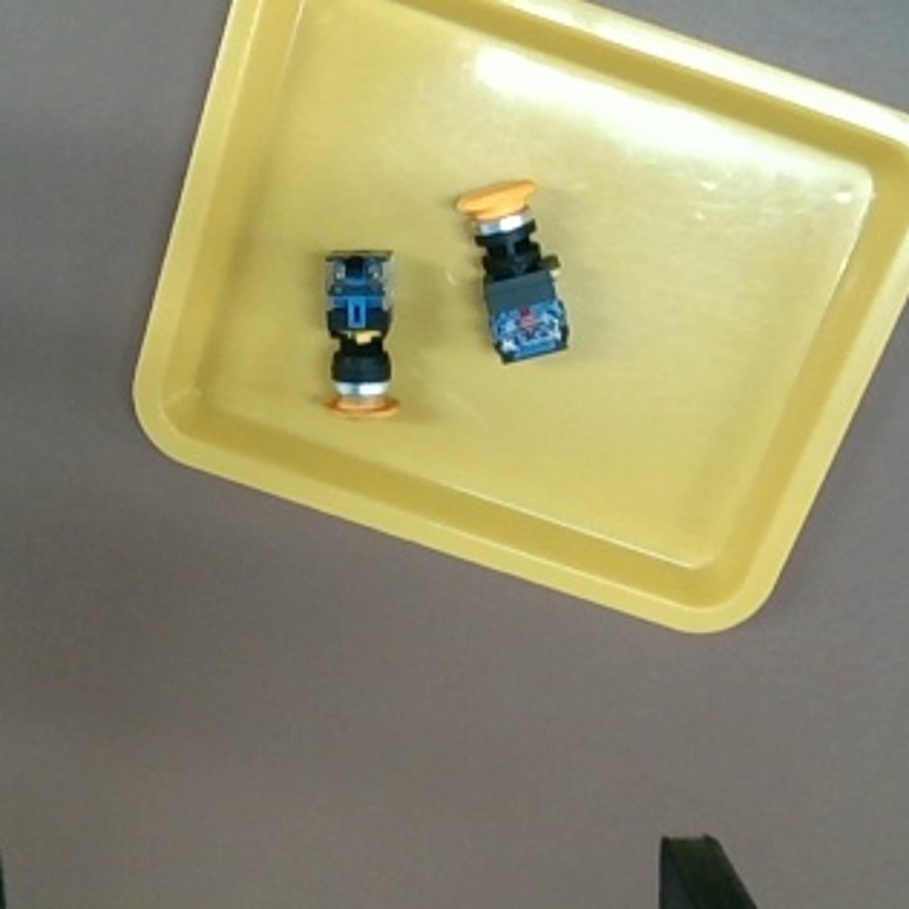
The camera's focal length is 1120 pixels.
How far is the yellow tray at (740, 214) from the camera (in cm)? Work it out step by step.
True size ≈ 32.8 cm
Edges: (191, 166), (858, 393)
Size in pixels = √((858 − 191)² + (393 − 166)²) = 705 px
Distance from the camera = focal length × true size / size in pixels = 1120 × 32.8 / 705 = 52.1 cm
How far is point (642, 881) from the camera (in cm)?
62.8
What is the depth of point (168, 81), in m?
0.533
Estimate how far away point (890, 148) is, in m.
0.490
